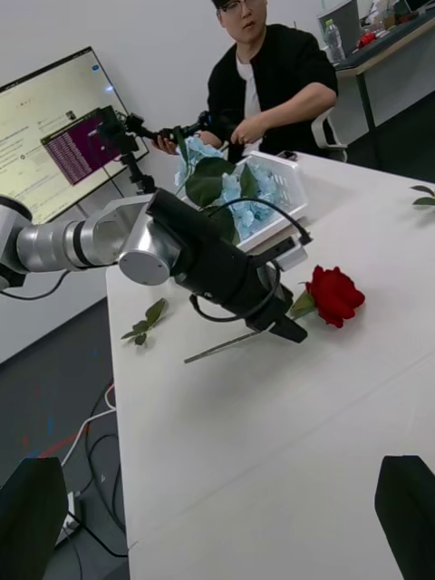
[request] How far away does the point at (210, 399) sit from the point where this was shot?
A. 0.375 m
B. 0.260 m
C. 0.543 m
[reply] C
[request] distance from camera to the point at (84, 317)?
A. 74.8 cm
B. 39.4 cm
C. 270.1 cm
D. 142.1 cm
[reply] C
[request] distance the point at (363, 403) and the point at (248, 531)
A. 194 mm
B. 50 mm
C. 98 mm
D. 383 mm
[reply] A
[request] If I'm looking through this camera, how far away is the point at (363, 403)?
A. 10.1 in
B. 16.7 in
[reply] B
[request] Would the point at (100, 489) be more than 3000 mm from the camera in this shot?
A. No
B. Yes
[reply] A
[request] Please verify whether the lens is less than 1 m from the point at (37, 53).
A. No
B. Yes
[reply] A
